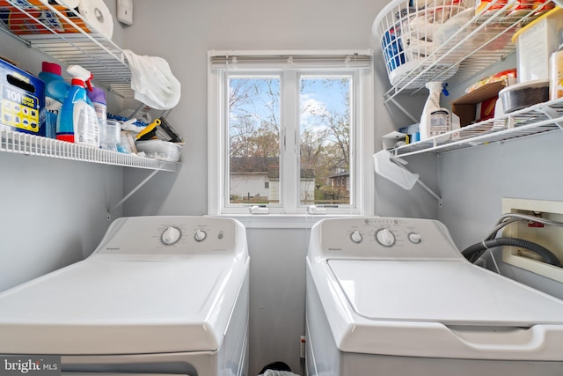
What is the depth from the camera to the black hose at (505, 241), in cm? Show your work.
Edges: (461, 252), (556, 255)
Physical size parallel to the image plane ≈ 37.6 cm
Size in pixels = √((556 - 461)² + (255 - 252)²) = 95 px
Focal length ≈ 270 px
Distance = focal length · physical size / size in pixels = 270 · 37.6 / 95 = 106.9 cm
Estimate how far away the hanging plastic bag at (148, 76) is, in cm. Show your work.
Edges: (156, 56), (156, 109)
Physical size parallel to the image plane ≈ 25.2 cm
Size in pixels = 109 - 56 = 53 px
Distance = focal length · physical size / size in pixels = 270 · 25.2 / 53 = 128.4 cm
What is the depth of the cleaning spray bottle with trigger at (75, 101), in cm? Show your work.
Edges: (77, 65), (77, 143)
Physical size parallel to the image plane ≈ 26.2 cm
Size in pixels = 143 - 65 = 78 px
Distance = focal length · physical size / size in pixels = 270 · 26.2 / 78 = 90.7 cm
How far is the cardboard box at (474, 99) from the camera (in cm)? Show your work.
Edges: (454, 113), (504, 84)
Physical size parallel to the image plane ≈ 24.6 cm
Size in pixels = √((504 - 454)² + (113 - 84)²) = 58 px
Distance = focal length · physical size / size in pixels = 270 · 24.6 / 58 = 114.5 cm
